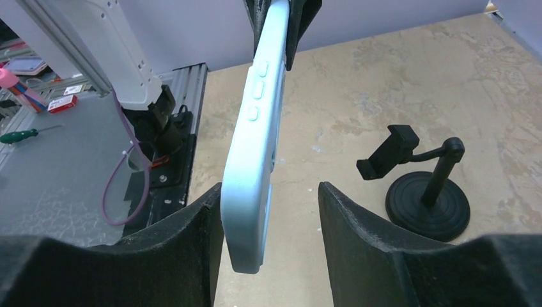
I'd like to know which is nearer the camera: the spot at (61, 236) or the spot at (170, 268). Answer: the spot at (170, 268)
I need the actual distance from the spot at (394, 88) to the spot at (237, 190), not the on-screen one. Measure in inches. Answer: around 22.6 inches
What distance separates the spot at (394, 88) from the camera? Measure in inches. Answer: around 22.5 inches
